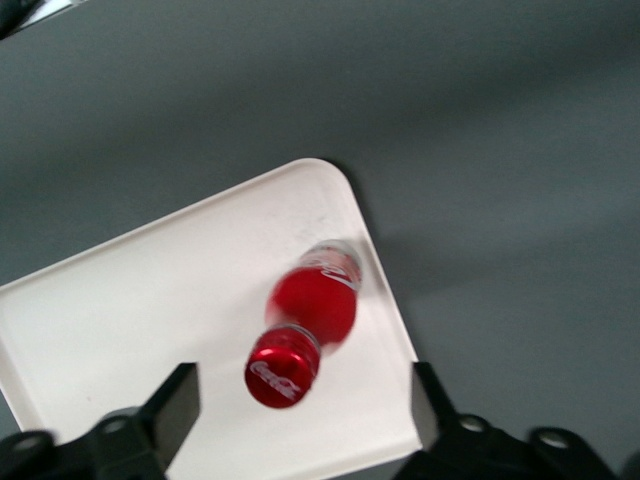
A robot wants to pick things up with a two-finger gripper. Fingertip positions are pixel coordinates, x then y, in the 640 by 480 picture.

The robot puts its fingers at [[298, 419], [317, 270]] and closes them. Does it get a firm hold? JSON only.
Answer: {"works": true}

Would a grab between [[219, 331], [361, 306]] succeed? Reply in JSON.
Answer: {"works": true}

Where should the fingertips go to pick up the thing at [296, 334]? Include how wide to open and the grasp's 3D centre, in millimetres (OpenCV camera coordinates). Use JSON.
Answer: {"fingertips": [[242, 321], [344, 367]], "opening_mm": 50, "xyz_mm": [-14, 47, 173]}

